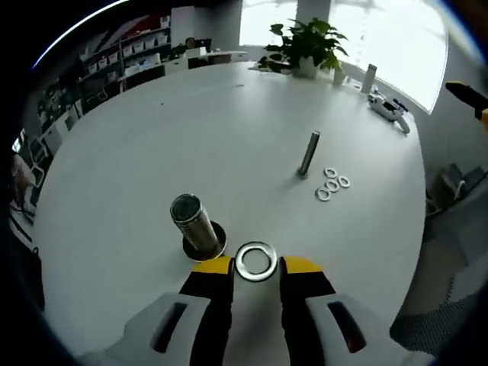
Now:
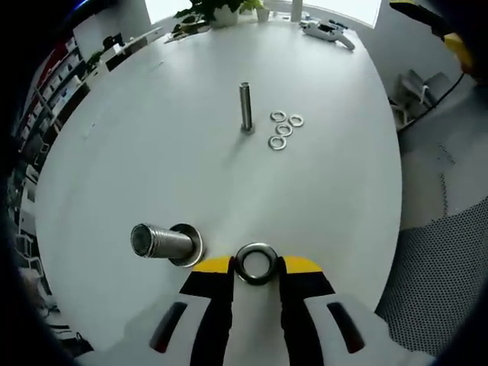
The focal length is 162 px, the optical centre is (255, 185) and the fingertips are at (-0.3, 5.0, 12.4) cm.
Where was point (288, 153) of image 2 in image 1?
[329, 206]
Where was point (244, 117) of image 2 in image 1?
[304, 161]
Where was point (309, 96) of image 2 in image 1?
[360, 165]
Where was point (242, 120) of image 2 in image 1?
[300, 164]
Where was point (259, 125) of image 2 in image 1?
[312, 174]
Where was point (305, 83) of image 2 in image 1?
[359, 153]
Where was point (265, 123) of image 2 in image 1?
[318, 174]
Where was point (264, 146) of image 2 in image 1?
[311, 193]
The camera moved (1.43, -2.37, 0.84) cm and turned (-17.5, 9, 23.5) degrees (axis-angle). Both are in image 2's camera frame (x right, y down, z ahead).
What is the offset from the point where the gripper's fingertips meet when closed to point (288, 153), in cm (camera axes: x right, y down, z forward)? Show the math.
Same point in image 1: (329, 206)
Lens distortion: small
With the camera's turn undone = (329, 206) rotated by (17.5, -9, -23.5) degrees = (295, 132)
Parallax in y = 132 − 153 = -21 px
Pixels from centre = 132 − 185 = -53 px
Depth = (focal length × move down − pixels from centre × move ahead) ÷ parallax = (162 × (-2.37) − (-53) × 0.84) ÷ (-21) = (-383.94 − (-44.52)) ÷ (-21) = -339.42 ÷ (-21) = 16.2 cm
Right of the camera ≈ 3.5 cm
Down from the camera ≈ -3.3 cm
From the fingertips = (right, down, depth) − fingertips = (3.5, -3.3, 16.2) − (-0.3, 5.0, 12.4) = (3.8, -8.3, 3.8) cm
Would the fingertips close on that exact spot? no
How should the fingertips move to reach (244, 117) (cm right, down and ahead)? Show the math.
Same point in image 1: (304, 161)
Lens distortion: too large to triangulate
Depth ≈ 15.4 cm
Right of the camera ≈ -1.1 cm
Down from the camera ≈ -6.9 cm
From the fingertips = (right, down, depth) − fingertips = (-1.1, -6.9, 15.4) − (-0.3, 5.0, 12.4) = (-0.8, -11.9, 3.0) cm
Would the fingertips close on that exact spot? no
